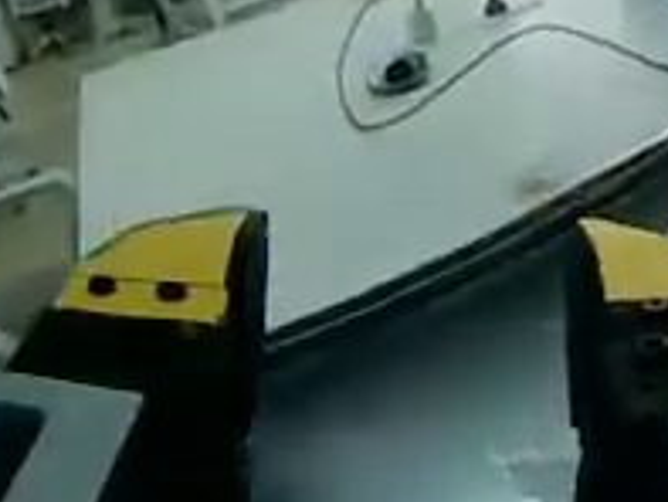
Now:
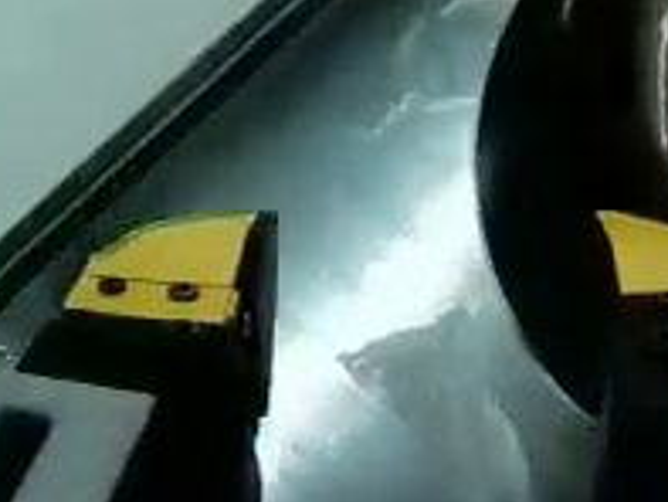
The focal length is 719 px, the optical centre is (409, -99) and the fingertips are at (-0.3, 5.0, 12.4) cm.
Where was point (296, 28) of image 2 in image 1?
[498, 264]
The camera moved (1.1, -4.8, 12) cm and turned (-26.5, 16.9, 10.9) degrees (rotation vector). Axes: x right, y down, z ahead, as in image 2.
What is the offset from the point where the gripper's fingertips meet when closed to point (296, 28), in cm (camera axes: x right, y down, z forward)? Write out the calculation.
Same point in image 1: (498, 264)
Lens distortion: too large to triangulate
Depth ~ 34.0 cm
Right of the camera = (x - centre x) * depth / focal length = (296 - 409) * 34.0 / 719 = -5.3 cm
Down from the camera = (y - centre y) * depth / focal length = (28 - (-99)) * 34.0 / 719 = 6.0 cm
From the fingertips = (right, down, depth) - fingertips = (-5.3, 6.0, 34.0) - (-0.3, 5.0, 12.4) = (-5.0, 1.0, 21.6) cm
Between the fingers? no
